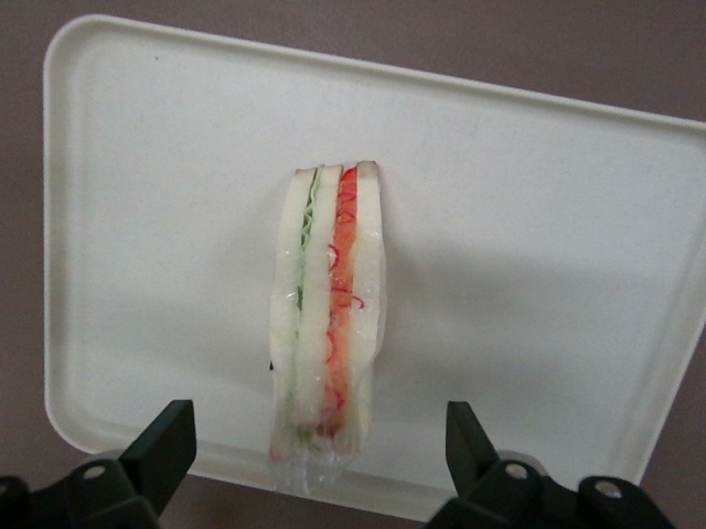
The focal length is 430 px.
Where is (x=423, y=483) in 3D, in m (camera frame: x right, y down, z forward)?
(0.045, 0.142, 0.284)

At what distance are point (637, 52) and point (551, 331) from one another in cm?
15.4

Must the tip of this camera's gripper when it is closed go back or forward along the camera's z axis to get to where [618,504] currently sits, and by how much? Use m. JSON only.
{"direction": "back", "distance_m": 0.073}

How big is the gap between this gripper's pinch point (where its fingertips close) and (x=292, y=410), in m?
0.041

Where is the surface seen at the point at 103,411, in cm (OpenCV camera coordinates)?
(-17.2, 9.6, 28.8)

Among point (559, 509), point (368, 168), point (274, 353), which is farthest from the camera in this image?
point (368, 168)

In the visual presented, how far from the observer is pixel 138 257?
26.1 cm

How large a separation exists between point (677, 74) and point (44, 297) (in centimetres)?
38.0

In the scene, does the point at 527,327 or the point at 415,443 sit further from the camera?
the point at 415,443

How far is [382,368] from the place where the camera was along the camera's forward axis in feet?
0.874

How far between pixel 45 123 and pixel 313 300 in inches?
7.50

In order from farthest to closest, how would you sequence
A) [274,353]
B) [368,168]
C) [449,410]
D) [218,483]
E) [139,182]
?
1. [218,483]
2. [139,182]
3. [368,168]
4. [274,353]
5. [449,410]

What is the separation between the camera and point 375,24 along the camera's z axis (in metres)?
0.222

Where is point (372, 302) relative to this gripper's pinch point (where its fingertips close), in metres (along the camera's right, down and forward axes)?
(0.019, -0.038, 0.028)

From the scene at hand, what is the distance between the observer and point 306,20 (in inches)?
8.85

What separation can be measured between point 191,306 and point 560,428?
244mm

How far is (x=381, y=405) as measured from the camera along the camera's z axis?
27.2 centimetres

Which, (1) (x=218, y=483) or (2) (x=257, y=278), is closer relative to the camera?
(2) (x=257, y=278)

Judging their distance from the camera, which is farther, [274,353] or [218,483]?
[218,483]

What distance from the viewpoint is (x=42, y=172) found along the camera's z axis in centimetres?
25.5

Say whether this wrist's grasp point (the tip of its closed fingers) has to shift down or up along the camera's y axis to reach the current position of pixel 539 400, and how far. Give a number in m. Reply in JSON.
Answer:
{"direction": "down", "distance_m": 0.028}

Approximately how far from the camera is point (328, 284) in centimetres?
19.2

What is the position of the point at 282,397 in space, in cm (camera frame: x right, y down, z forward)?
(-3.4, 5.9, 19.9)

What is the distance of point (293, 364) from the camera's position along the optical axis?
19.5 centimetres

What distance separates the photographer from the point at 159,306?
268 millimetres

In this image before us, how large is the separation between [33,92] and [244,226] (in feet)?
0.465

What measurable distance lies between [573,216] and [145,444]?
0.229 m
